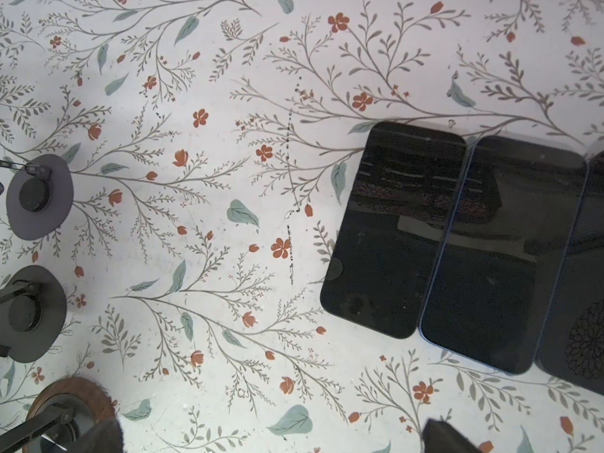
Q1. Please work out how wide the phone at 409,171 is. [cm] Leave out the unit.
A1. 7.2

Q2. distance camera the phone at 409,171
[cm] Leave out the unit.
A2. 24.5

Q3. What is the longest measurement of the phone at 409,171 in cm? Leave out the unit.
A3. 14.8

